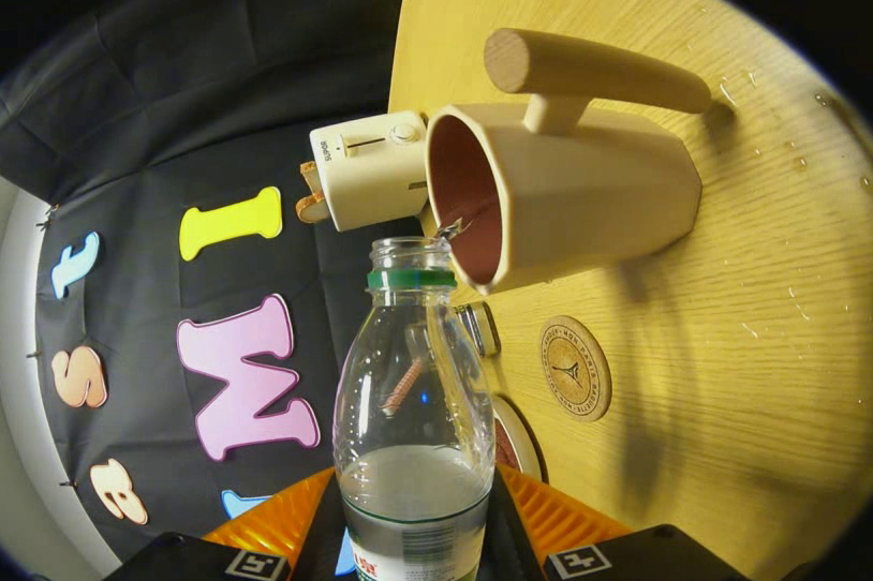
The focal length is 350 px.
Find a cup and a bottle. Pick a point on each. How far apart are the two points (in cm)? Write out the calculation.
Cup: pixel (562, 195), depth ≈ 9.2 cm
Bottle: pixel (413, 432), depth ≈ 10.4 cm
Difference in the image plane ≈ 9.3 cm
Depth difference = 10.4 - 9.2 = 1.2 cm
Total distance = sqrt(difference in the image plane^2 + depth difference^2) = sqrt(9.3^2 + 1.2^2) = 9.4 cm
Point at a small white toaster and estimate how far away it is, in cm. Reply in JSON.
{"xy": [369, 168], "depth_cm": 39.7}
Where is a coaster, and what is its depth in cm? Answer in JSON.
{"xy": [575, 368], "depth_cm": 26.1}
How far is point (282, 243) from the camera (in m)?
0.75
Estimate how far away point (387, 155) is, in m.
0.40
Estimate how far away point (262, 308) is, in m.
0.71
